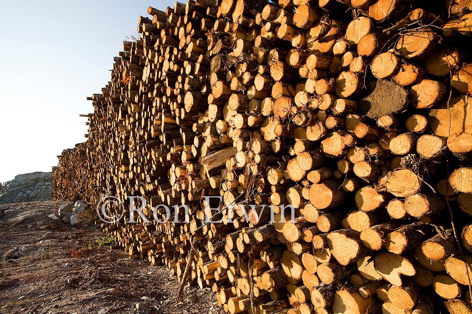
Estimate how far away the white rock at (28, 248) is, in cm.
516.8
